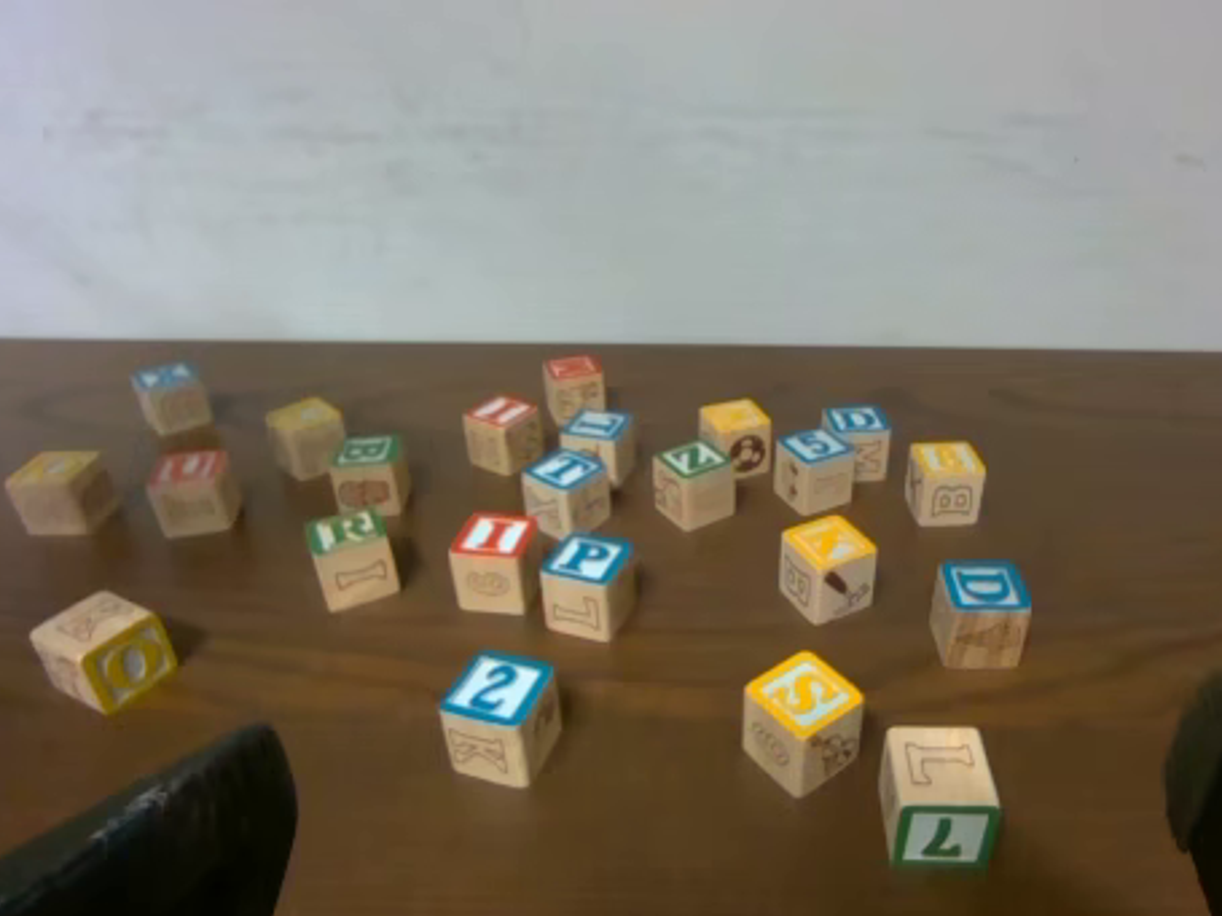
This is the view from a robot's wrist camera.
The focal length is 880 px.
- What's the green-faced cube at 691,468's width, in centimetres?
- 4.0 centimetres
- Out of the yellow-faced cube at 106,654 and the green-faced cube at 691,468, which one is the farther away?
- The green-faced cube
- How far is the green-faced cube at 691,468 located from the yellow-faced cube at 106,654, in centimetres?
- 24.1 centimetres
